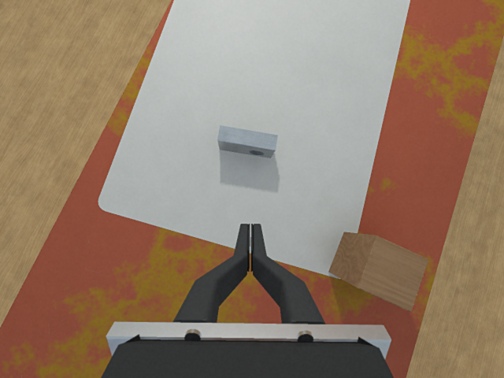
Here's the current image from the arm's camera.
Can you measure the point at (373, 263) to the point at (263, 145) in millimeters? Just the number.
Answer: 187
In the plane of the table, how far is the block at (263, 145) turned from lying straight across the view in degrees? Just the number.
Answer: 9
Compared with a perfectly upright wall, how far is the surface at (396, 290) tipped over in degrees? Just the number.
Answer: 90
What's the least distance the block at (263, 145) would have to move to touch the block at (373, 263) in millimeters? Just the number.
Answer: 149
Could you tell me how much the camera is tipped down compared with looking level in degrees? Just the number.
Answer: 82
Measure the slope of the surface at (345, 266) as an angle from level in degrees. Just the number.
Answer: 90
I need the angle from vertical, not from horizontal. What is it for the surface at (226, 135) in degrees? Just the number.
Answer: 90
